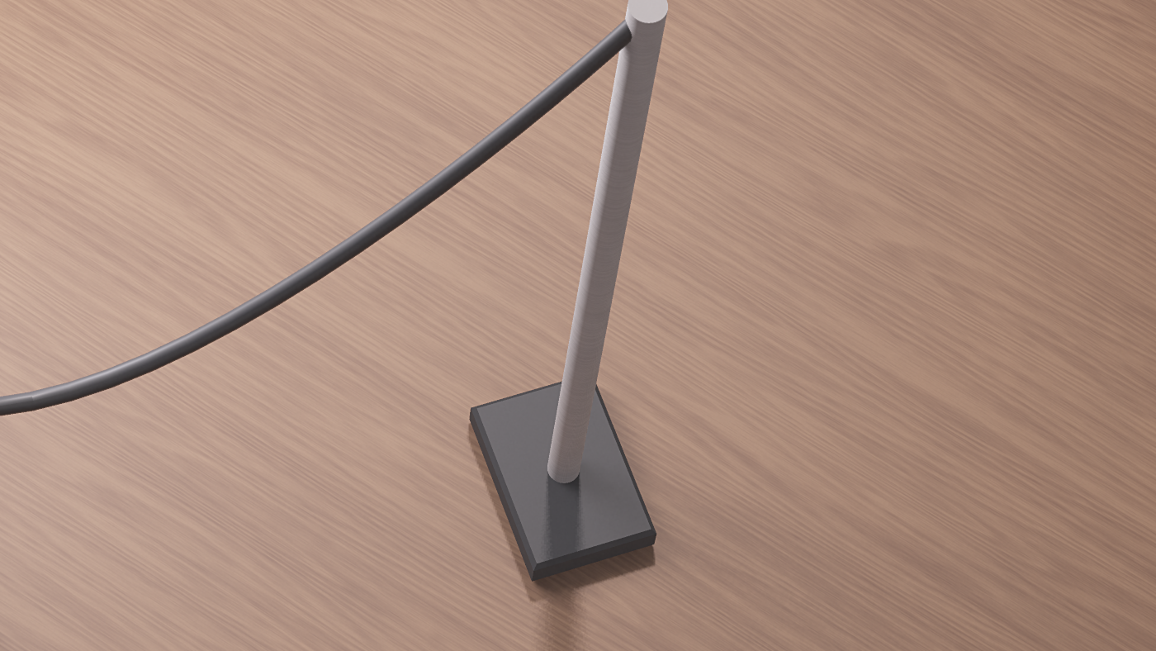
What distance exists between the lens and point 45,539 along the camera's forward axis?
5.436ft

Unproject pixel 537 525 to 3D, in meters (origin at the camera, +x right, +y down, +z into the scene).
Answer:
(-0.017, 0.084, 1.662)

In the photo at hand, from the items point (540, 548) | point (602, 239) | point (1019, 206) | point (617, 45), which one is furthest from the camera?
point (1019, 206)

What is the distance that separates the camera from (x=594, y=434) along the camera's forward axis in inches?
66.28

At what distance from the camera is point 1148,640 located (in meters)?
1.677

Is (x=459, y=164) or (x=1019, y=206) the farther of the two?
(x=1019, y=206)

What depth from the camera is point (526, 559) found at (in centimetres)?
166.2

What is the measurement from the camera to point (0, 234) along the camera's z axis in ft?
5.648

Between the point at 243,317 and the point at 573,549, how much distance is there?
268 mm

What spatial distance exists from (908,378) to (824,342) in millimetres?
40

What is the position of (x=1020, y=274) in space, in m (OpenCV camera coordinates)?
(0.197, -0.023, 1.754)

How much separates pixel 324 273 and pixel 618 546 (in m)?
0.282

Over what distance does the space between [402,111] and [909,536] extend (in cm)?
29.9

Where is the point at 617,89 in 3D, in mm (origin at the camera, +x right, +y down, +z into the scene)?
(14, -83, 1389)

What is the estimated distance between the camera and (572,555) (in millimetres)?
1658

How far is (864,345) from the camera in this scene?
1731mm

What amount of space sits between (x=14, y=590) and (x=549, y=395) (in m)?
0.242

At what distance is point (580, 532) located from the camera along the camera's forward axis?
5.452 ft

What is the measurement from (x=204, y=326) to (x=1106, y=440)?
1.517ft

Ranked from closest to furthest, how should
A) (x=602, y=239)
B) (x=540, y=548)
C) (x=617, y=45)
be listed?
1. (x=617, y=45)
2. (x=602, y=239)
3. (x=540, y=548)

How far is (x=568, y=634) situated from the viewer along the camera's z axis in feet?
5.434

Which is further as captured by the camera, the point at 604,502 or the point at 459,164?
the point at 604,502
